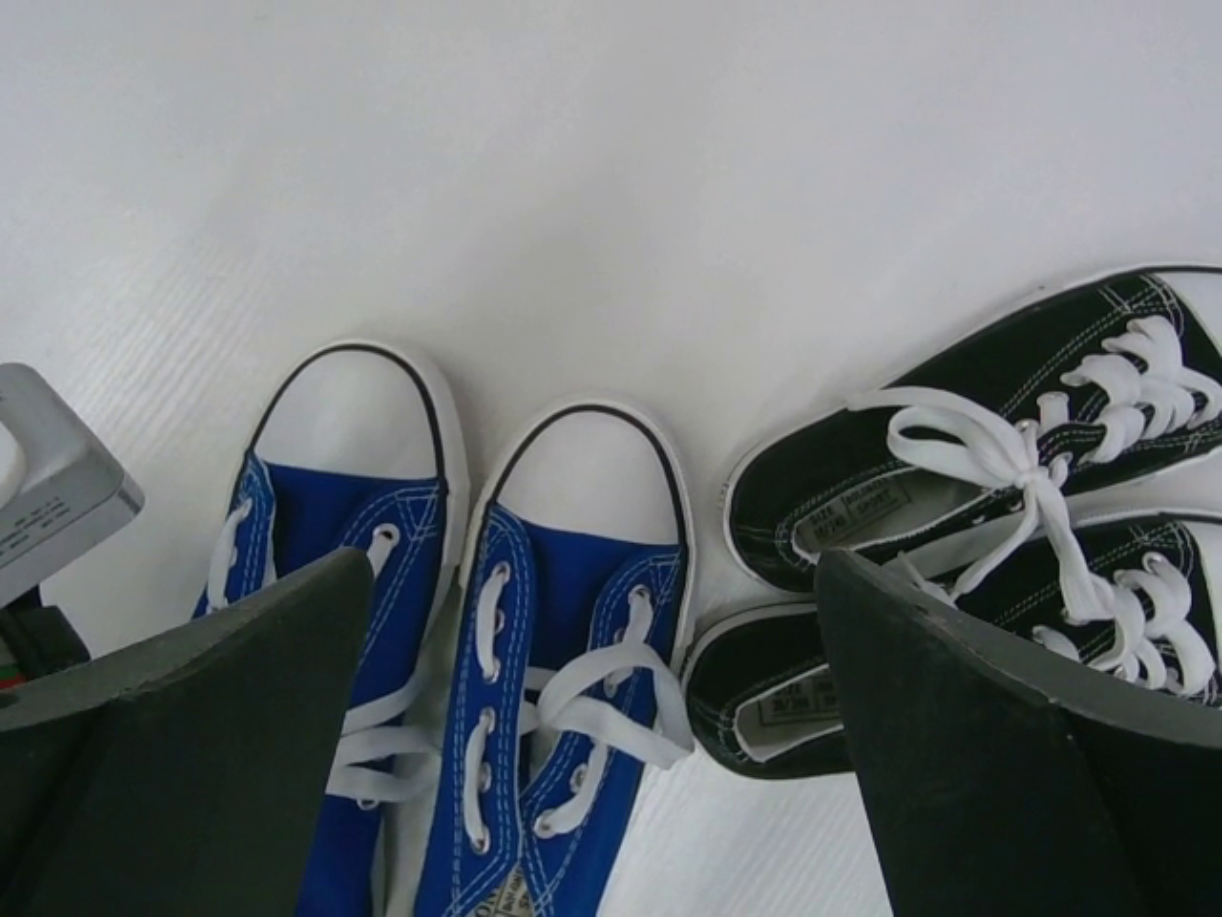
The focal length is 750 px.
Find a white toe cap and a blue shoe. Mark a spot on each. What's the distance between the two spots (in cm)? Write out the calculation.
White toe cap: at (350, 415), depth ≈ 27.1 cm
Blue shoe: at (579, 553), depth ≈ 26.7 cm
Gap in the image plane ≈ 9.7 cm
Depth gap = 27.1 − 26.7 = 0.4 cm
Total distance = √(gap in the image plane² + depth gap²) = √(9.7² + 0.4²) = 9.7 cm
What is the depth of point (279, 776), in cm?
10.6
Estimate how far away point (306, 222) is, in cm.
31.8
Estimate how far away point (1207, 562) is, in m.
0.28
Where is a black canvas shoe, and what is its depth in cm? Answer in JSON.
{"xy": [1083, 392], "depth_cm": 26.2}
